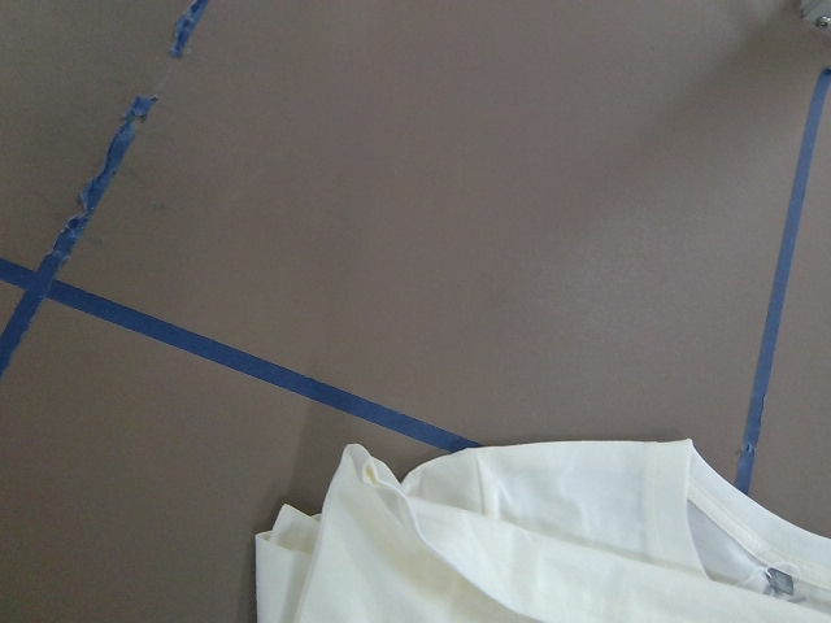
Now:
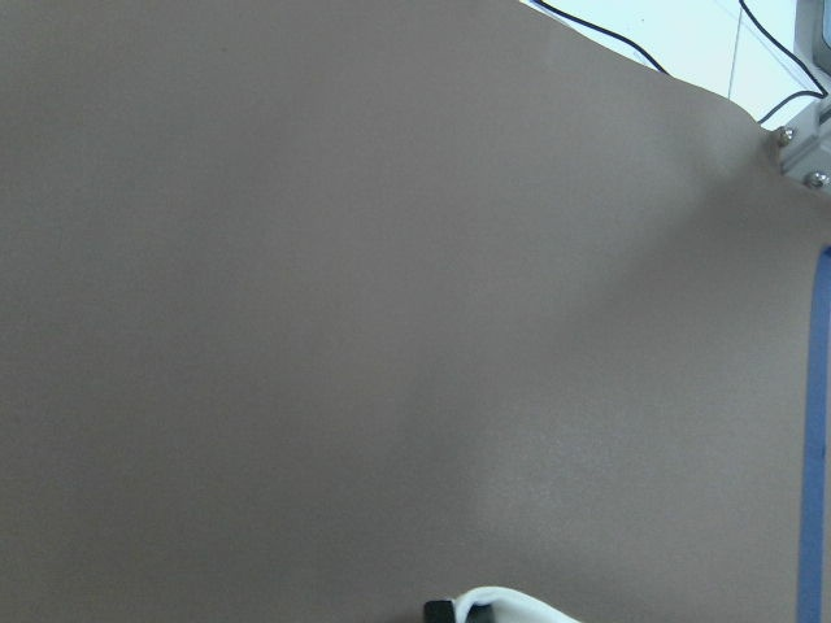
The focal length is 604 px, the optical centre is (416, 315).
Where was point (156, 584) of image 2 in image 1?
[465, 247]
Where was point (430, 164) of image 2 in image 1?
[571, 25]
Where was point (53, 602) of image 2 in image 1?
[426, 253]
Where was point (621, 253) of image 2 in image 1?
[688, 79]
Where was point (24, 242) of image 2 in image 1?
[371, 86]
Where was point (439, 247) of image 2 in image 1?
[580, 79]
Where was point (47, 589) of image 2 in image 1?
[422, 247]
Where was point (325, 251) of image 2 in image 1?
[518, 84]
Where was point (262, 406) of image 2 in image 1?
[498, 169]
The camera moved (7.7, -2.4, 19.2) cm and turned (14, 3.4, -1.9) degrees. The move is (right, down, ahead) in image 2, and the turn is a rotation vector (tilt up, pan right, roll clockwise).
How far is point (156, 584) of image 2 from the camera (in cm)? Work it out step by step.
In image 1: (465, 247)
Lens distortion: small
Corrected for the turn = (465, 247) rotated by (-14, -3.4, 1.9) degrees = (429, 396)
Shift in x = 429 - 156 = 273 px
Pixels from centre = 429 - 416 = 13 px
Depth = (focal length × move right - pixels from centre × move ahead) / shift = (604 × 7.7 - 13 × 19.2) / 273 = (4650.8 - 249.6) / 273 = 4401.2 / 273 = 16.1 cm
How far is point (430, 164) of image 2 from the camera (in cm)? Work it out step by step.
In image 1: (571, 25)
Lens distortion: small
Corrected for the turn = (571, 25) rotated by (-14, -3.4, 1.9) degrees = (529, 197)
Shift in x = 529 - 430 = 99 px
Pixels from centre = 529 - 416 = 113 px
Depth = (focal length × move right - pixels from centre × move ahead) / shift = (604 × 7.7 - 113 × 19.2) / 99 = (4650.8 - 2169.6) / 99 = 2481.2 / 99 = 25.1 cm
